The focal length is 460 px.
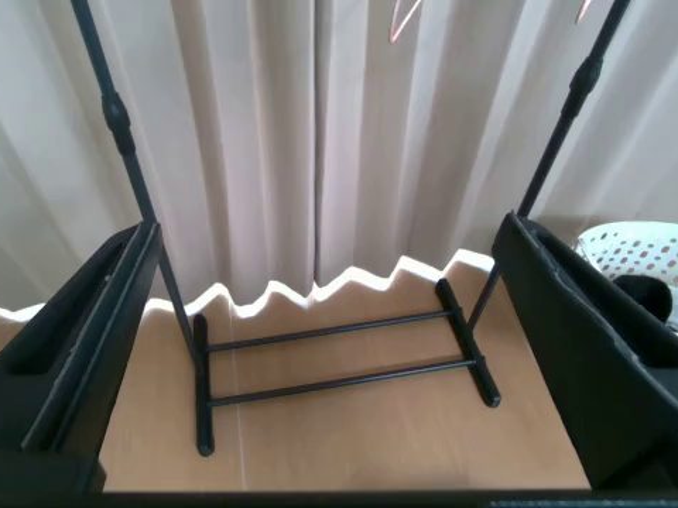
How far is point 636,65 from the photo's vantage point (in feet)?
3.591

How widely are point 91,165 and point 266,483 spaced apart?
835 millimetres

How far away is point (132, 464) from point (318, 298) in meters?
0.686

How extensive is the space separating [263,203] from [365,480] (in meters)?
0.716

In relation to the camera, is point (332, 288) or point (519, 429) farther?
point (332, 288)

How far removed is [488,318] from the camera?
4.729 ft

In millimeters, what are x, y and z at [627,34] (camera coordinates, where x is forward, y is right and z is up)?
(1019, 594, 456)

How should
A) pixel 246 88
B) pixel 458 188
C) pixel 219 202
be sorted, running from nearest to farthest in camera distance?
pixel 246 88, pixel 219 202, pixel 458 188

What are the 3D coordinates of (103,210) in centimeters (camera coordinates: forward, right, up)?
(105.0, -56.0, 10.3)

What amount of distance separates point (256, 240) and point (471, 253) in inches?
28.78

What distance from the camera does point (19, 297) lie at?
1255 mm

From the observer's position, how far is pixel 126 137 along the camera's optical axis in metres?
0.655

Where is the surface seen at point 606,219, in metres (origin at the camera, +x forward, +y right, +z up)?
(1.507, 0.816, 0.107)

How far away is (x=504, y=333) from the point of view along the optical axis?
4.626ft

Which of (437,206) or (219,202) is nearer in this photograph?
(219,202)

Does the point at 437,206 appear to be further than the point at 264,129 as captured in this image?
Yes

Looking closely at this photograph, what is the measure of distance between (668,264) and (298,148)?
41.26 inches

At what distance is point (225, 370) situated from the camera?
4.187 ft

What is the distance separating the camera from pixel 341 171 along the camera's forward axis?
111.1 centimetres

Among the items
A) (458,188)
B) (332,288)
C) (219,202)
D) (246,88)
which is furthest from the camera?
(332,288)

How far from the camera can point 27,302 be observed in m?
1.278

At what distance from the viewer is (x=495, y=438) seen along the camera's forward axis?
120.2 centimetres

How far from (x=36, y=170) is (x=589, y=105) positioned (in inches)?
49.49
